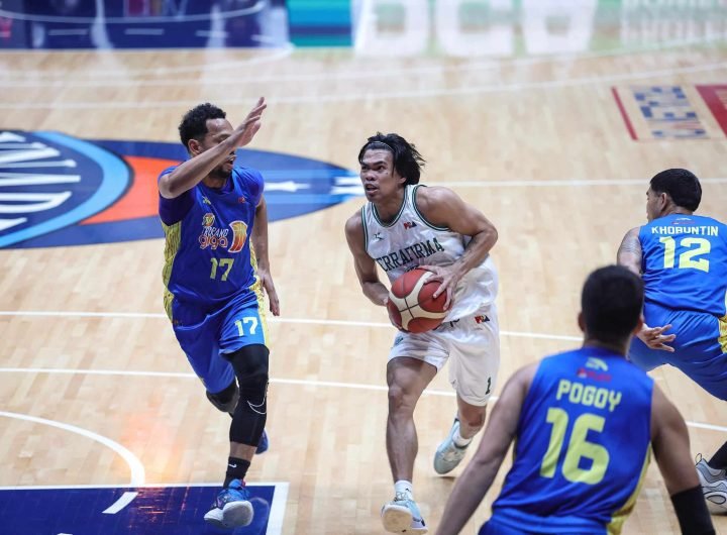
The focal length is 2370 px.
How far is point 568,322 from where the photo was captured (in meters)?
17.5

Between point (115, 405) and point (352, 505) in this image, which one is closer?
point (352, 505)

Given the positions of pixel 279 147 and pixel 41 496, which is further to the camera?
pixel 279 147

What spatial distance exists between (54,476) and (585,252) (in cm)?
720

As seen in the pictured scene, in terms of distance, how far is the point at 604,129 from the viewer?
25.7 m

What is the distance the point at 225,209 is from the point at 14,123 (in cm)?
1480

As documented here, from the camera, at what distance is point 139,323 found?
17.9m

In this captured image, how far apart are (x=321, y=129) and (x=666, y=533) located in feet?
47.3

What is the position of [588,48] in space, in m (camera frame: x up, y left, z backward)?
(2.95, -3.03, -32.00)

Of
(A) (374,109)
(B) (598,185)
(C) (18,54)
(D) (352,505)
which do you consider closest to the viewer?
(D) (352,505)

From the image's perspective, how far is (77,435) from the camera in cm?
1463

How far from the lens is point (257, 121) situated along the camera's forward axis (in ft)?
38.4

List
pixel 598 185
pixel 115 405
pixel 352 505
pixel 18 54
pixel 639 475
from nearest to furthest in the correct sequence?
1. pixel 639 475
2. pixel 352 505
3. pixel 115 405
4. pixel 598 185
5. pixel 18 54

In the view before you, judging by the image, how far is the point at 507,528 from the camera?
7672mm

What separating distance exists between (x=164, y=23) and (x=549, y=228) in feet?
51.0

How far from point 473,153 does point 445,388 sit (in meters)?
9.04

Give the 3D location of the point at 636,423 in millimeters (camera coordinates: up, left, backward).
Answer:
(-502, -880, -7629)

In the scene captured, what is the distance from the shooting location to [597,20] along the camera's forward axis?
115 feet

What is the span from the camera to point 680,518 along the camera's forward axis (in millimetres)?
7820

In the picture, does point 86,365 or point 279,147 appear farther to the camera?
point 279,147

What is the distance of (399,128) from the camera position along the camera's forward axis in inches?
1024

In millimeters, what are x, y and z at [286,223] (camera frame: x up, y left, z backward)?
(399, 702, -21531)

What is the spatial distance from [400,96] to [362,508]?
15.7 metres
